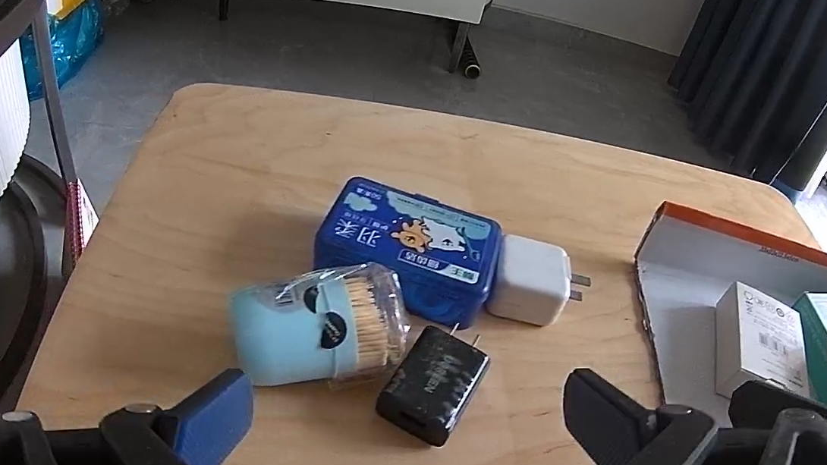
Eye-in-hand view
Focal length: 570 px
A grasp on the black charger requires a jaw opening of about 30 millimetres.
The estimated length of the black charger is 43 millimetres.
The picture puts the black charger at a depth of 209 millimetres.
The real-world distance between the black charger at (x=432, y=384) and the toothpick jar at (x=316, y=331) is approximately 48 millimetres.
